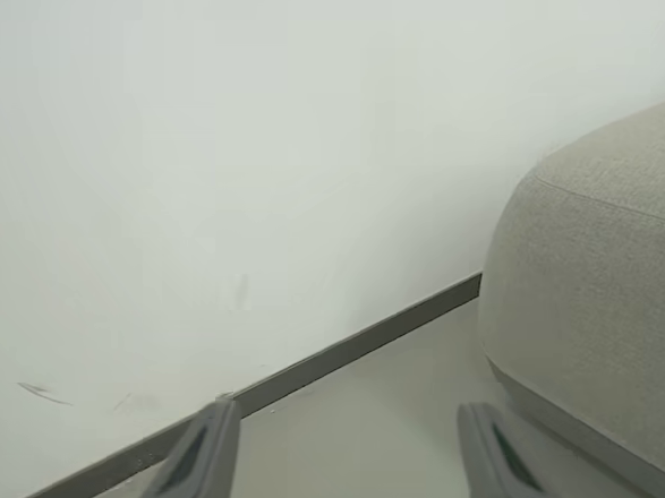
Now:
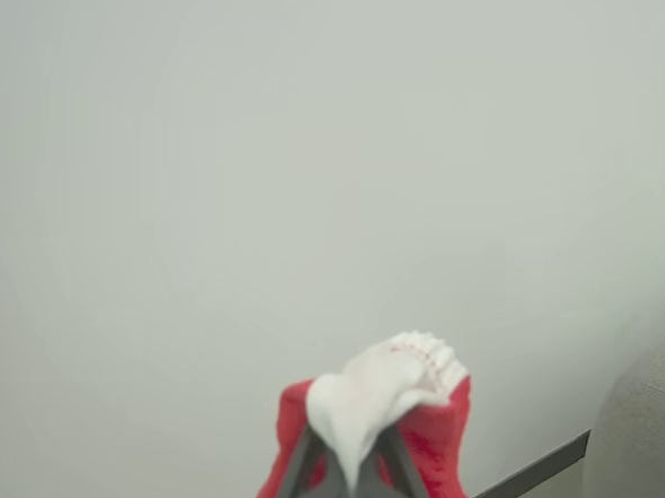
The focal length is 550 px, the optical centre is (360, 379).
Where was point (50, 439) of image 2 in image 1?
out of view
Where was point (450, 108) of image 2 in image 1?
out of view
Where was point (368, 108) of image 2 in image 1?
out of view
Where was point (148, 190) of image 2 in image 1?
out of view
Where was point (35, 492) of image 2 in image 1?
out of view
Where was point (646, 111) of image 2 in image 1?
out of view
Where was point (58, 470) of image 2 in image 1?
out of view
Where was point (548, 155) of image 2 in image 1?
out of view
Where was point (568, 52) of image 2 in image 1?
out of view
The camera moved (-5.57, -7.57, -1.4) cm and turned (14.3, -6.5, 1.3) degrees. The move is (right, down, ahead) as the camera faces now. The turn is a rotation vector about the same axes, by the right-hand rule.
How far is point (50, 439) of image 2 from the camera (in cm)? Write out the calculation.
In image 1: out of view, so can't triangulate
Depth by eye ≈ 59.5 cm
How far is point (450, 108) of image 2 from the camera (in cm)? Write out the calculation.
In image 1: out of view, so can't triangulate
Depth by eye ≈ 69.6 cm
